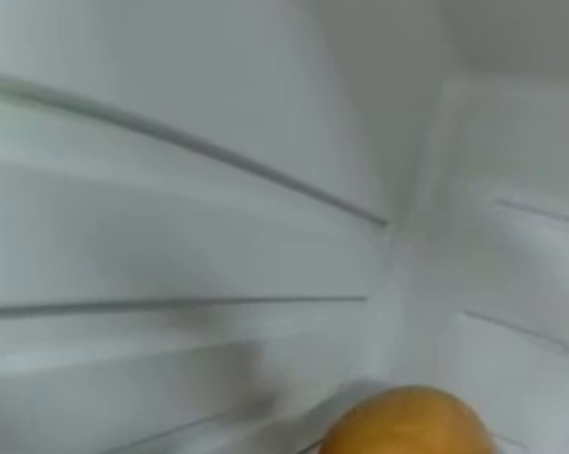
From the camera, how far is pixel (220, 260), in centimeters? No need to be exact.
10 centimeters
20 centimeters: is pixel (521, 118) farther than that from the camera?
No
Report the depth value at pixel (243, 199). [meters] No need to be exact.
0.10 meters
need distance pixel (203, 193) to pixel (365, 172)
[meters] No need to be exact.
0.07 meters
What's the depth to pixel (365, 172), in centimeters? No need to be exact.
13 centimeters
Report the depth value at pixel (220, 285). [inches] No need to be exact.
4 inches
